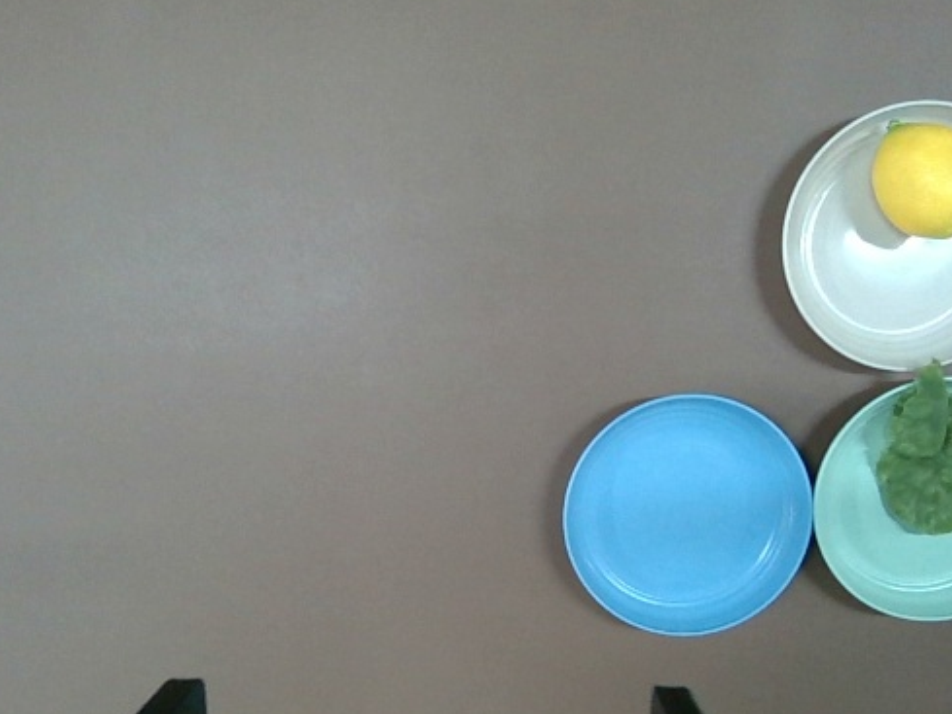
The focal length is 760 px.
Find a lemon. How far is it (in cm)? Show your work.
Position in the image: (927, 179)
Edges: (925, 236), (931, 123)
Size in pixels = sqrt((931 - 925)^2 + (236 - 123)^2) = 113 px
Physical size ≈ 7.9 cm
Depth = focal length * physical size / size in pixels = 760 * 7.9 / 113 = 53.1 cm
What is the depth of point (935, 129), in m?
0.528
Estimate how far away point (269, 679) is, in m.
0.659
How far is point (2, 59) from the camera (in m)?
0.584
